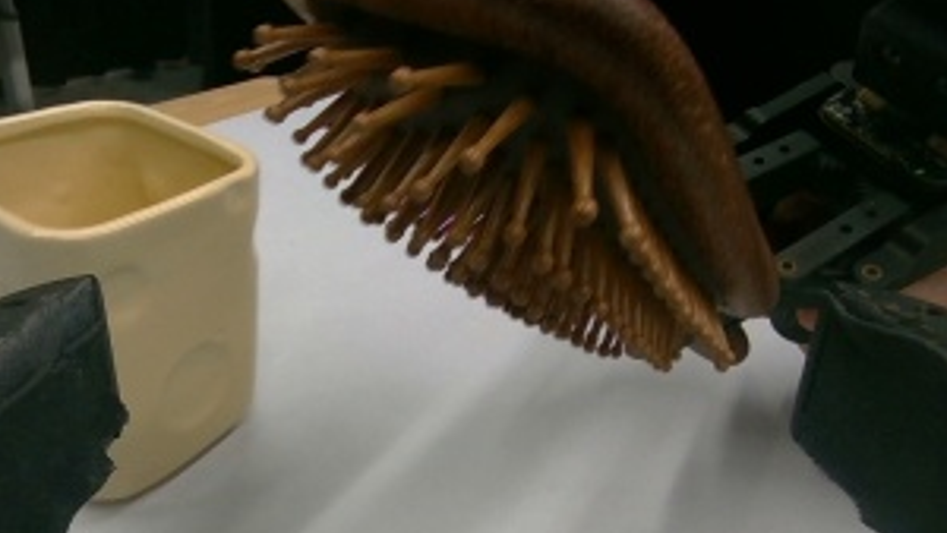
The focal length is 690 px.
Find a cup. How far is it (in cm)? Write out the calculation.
Position in the image: (74, 190)
Edges: (60, 108), (169, 477)
Apparent size = sqrt((169 - 60)^2 + (477 - 108)^2) = 385 px
Real size ≈ 13.2 cm
Distance = focal length * real size / apparent size = 690 * 13.2 / 385 = 23.7 cm
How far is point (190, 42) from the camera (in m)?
2.419
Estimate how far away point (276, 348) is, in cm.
31.9
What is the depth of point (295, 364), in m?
0.313
